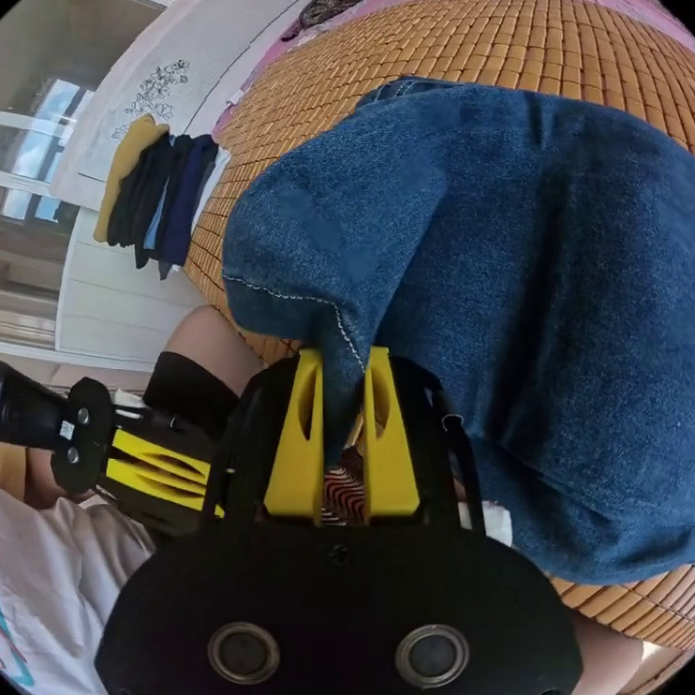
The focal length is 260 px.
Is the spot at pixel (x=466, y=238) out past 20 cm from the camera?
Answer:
No.
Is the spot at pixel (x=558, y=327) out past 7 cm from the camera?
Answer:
Yes.
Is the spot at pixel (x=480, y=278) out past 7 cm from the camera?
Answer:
Yes.
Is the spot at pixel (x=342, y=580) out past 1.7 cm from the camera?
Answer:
Yes.
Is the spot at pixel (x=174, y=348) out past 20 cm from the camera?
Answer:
Yes.
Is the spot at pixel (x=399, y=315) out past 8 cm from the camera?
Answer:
Yes.
